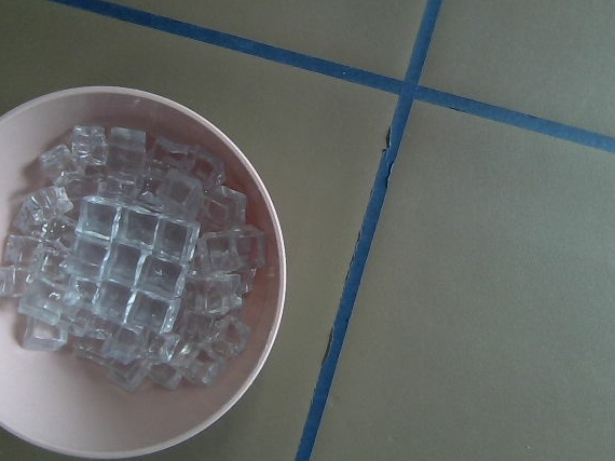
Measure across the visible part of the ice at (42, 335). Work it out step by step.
True span ≈ 2.5 cm
Opposite edges: (25, 332), (66, 339)
Span in pixels = sqrt((66 - 25)^2 + (339 - 332)^2) = 42 px
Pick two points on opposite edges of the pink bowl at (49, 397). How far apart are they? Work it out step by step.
True span ≈ 20.2 cm
Opposite edges: (115, 87), (115, 457)
Span in pixels = 457 - 87 = 370 px
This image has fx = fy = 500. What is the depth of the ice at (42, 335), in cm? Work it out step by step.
Depth = focal length * true span / span in pixels = 500 * 2.5 / 42 = 29.8 cm
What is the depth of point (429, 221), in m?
0.355
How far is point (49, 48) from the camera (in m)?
0.364
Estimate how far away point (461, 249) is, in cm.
35.4
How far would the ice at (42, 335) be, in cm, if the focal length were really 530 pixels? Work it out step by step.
Depth = focal length * true span / span in pixels = 530 * 2.5 / 42 = 31.5 cm
